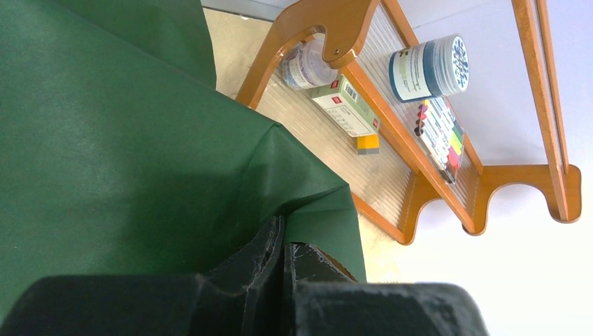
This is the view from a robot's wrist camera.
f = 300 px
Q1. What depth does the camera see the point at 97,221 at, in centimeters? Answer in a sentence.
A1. The point at 97,221 is at a depth of 12.9 centimeters.

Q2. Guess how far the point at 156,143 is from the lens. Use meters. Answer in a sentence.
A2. From the viewpoint of this photo, the point at 156,143 is 0.134 meters away.

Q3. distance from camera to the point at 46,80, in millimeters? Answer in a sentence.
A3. In this image, the depth of the point at 46,80 is roughly 118 millimeters.

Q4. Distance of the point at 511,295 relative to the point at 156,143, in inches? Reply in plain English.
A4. Straight-line distance, the point at 156,143 to the point at 511,295: 30.3 inches.

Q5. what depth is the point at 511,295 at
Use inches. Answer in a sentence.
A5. The depth of the point at 511,295 is 25.0 inches.

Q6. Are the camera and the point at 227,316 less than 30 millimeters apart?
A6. no

